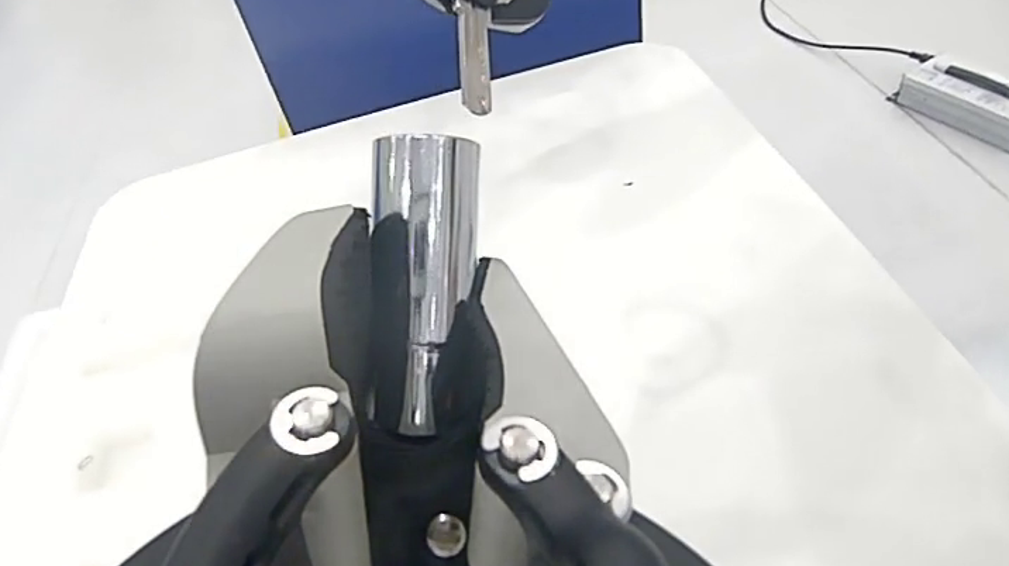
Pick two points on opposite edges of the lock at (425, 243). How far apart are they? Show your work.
Real size ≈ 5.2 cm
Edges: (425, 134), (425, 432)
Size in the image = 432 − 134 = 298 px
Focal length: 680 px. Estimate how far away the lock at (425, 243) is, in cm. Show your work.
Depth = focal length × real size ÷ size in the image = 680 × 5.2 ÷ 298 = 11.9 cm
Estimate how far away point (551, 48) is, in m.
0.718
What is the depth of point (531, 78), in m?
0.657
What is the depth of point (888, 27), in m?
1.581
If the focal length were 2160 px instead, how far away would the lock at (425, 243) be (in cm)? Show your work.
Depth = focal length × real size ÷ size in the image = 2160 × 5.2 ÷ 298 = 37.7 cm
